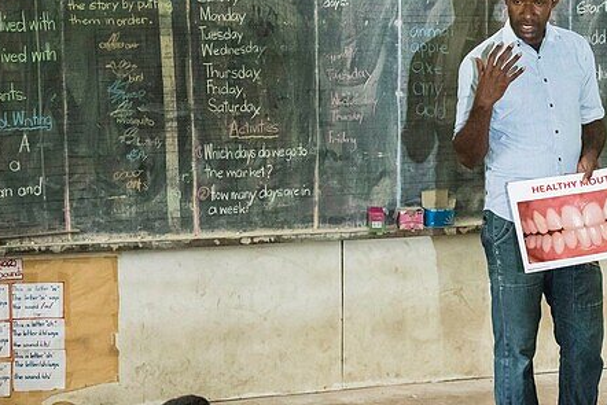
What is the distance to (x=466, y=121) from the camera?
4.82 meters

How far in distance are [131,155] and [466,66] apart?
65.2 inches

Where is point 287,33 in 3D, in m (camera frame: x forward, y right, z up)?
(5.96, -0.07, 0.74)

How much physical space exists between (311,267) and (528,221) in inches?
65.0

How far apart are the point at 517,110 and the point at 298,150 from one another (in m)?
1.46

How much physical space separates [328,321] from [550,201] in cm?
173

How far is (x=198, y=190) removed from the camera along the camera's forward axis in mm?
5906

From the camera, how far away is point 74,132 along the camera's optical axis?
18.8ft

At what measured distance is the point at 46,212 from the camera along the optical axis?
5.71m

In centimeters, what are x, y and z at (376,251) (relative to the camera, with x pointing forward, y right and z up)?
(620, 34, -23)

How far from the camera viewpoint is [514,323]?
471cm

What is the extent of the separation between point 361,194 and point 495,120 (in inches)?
54.5

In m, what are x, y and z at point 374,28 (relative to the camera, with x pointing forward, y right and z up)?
(6.07, 0.32, 0.78)

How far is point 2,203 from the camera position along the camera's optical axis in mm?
5652

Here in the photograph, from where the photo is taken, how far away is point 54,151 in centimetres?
570

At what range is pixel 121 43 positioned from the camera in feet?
18.9

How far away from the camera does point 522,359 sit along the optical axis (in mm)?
4698

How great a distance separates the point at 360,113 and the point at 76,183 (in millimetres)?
1304
